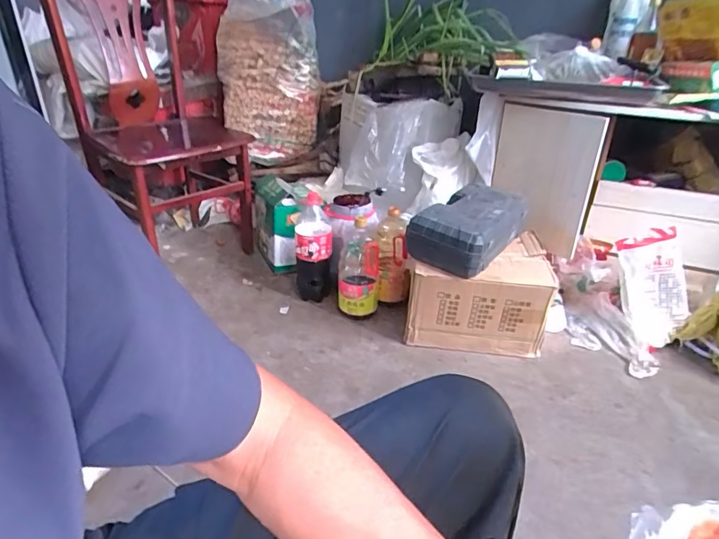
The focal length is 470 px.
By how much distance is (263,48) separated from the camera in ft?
5.015

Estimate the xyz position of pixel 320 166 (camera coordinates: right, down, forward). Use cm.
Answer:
(-13.7, -35.8, 164.5)

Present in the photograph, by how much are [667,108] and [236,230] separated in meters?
1.396

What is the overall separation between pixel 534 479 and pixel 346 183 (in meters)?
1.080

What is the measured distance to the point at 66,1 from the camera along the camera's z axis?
1761 mm

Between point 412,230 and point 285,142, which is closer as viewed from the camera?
point 412,230

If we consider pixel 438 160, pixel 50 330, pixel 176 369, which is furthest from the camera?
pixel 438 160

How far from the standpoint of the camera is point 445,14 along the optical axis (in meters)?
1.495

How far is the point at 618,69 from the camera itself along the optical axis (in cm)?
112.3

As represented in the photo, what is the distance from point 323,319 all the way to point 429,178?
553 mm

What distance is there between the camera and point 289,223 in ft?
4.624

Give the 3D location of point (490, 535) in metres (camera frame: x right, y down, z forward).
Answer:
(0.097, 0.198, 0.352)

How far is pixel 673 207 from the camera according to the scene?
1.233 metres

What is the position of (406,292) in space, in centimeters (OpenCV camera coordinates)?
(12.8, 6.4, 129.5)

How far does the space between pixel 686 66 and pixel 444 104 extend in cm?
61.1

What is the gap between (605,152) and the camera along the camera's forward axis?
4.232ft

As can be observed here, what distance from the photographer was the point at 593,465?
89.9 centimetres

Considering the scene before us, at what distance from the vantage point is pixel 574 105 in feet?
3.929

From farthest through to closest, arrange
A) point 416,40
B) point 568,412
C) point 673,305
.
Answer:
point 416,40 → point 673,305 → point 568,412

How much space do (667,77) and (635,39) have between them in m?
0.249

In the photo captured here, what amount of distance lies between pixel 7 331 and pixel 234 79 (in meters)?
1.619

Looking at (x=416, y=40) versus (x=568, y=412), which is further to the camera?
(x=416, y=40)
